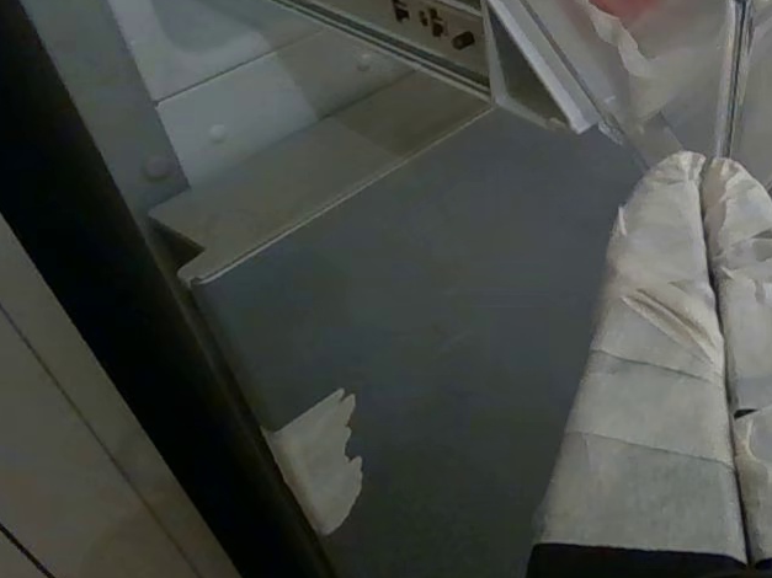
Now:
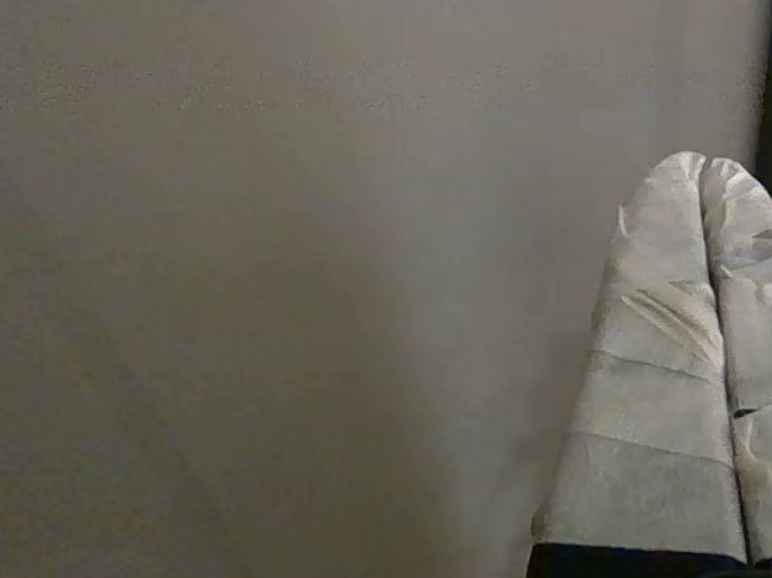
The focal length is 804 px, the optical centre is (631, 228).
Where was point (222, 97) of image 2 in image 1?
out of view
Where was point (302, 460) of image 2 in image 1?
out of view
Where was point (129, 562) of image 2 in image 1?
out of view
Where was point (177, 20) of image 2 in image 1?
out of view
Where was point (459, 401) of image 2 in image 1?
out of view
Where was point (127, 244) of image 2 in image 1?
out of view
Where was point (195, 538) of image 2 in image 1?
out of view
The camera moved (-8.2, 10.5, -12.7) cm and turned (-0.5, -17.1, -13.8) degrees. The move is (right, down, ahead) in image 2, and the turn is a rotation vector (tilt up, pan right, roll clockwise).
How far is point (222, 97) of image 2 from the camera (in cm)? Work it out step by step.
Same point in image 1: out of view, so can't triangulate
Depth ≈ 48.6 cm
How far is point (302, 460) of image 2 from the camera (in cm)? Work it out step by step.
Same point in image 1: out of view, so can't triangulate
Depth ≈ 70.9 cm
